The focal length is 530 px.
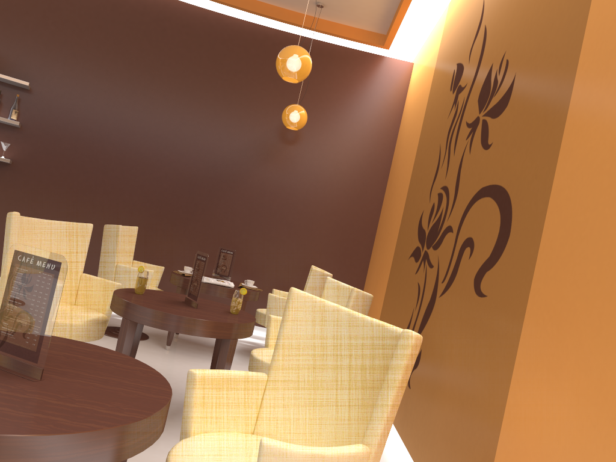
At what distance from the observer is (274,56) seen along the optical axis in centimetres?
673

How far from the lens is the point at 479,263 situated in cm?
278

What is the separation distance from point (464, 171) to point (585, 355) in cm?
194

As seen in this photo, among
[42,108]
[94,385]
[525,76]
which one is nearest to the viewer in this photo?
[94,385]

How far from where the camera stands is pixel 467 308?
9.20 feet

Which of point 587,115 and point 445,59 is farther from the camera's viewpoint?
point 445,59

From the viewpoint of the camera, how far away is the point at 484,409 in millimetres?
2302

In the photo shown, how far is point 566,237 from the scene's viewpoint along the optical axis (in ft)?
6.35

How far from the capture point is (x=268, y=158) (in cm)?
671

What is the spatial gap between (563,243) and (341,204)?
4.84 meters

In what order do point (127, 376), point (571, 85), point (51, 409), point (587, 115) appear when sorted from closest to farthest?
point (51, 409) < point (127, 376) < point (587, 115) < point (571, 85)

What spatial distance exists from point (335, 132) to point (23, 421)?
19.5 feet

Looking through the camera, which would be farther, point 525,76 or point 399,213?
point 399,213

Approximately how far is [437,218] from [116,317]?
372 centimetres

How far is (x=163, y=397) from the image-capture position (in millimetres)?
1501

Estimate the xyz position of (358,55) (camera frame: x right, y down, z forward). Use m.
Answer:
(0.65, -2.24, 6.80)

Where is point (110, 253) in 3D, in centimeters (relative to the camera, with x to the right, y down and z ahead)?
(-178, 20, 479)

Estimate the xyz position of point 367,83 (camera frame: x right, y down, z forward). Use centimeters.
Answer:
(76, -188, 680)

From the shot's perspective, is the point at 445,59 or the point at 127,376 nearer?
the point at 127,376

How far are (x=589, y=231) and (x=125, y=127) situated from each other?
5723 mm

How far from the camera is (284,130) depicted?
6.73m

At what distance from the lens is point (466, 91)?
3843 millimetres

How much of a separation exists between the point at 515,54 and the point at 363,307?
1.67 metres
